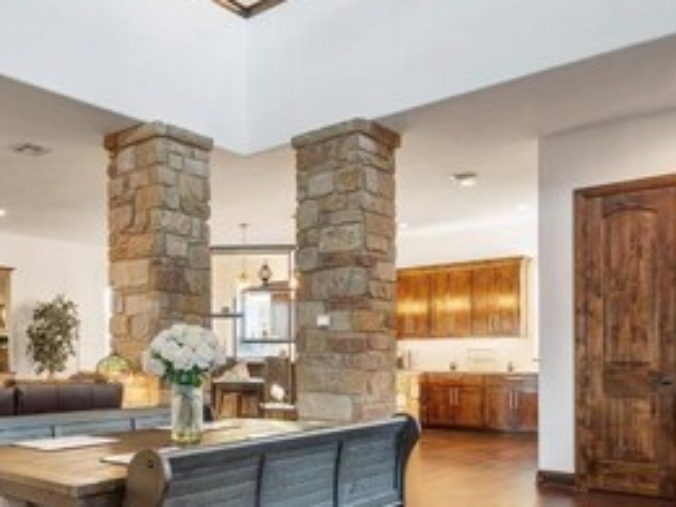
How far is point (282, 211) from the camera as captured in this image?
29.2 ft

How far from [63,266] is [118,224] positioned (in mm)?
5555

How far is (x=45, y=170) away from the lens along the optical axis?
249 inches

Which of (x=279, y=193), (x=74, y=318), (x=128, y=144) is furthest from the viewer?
(x=74, y=318)

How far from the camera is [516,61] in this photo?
490 cm

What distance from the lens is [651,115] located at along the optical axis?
6.06 metres

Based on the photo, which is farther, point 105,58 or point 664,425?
point 664,425

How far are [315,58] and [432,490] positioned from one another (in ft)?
11.4

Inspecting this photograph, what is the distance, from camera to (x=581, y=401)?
5.98 m

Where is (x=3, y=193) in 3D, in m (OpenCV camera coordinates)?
(-3.59, -0.67, 7.12)

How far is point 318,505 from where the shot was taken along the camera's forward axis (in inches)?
112

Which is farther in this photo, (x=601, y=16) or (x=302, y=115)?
(x=302, y=115)

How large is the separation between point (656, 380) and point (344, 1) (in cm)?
362

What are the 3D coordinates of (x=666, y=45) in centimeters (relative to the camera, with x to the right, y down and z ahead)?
(175, -111, 468)

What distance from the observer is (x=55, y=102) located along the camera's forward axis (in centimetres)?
458

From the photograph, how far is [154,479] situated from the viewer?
1891mm

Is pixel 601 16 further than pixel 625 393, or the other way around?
pixel 625 393

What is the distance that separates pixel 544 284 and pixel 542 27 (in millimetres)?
2208

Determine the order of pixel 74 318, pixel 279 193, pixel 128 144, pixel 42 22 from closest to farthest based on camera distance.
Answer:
pixel 42 22, pixel 128 144, pixel 279 193, pixel 74 318

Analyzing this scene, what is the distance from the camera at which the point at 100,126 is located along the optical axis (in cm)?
515

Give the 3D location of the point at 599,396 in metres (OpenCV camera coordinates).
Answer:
(1.95, 1.15, 5.96)

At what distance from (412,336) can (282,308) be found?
2.36 metres

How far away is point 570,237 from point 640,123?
36.7 inches
